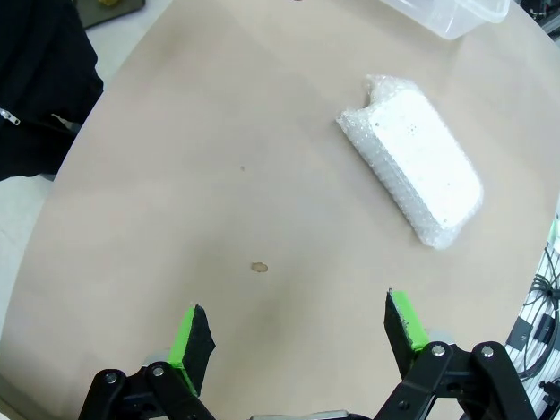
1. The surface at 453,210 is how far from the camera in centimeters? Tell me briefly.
The scene depth at the surface at 453,210 is 28.5 cm.
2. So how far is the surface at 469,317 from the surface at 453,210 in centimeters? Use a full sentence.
From the surface at 469,317 to the surface at 453,210 it is 16.2 cm.
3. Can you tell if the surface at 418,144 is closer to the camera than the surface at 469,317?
Yep.
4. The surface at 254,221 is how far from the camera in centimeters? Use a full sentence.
From the lens, the surface at 254,221 is about 31.9 cm away.
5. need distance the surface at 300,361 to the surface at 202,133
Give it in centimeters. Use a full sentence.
The real-world distance between the surface at 300,361 and the surface at 202,133 is approximately 25.9 cm.
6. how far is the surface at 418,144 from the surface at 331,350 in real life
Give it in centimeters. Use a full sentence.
The vector from the surface at 331,350 to the surface at 418,144 has a length of 23.0 cm.
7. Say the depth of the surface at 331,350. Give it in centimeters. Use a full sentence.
The camera sees the surface at 331,350 at a depth of 32.4 cm.
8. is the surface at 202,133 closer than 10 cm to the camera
Nope.
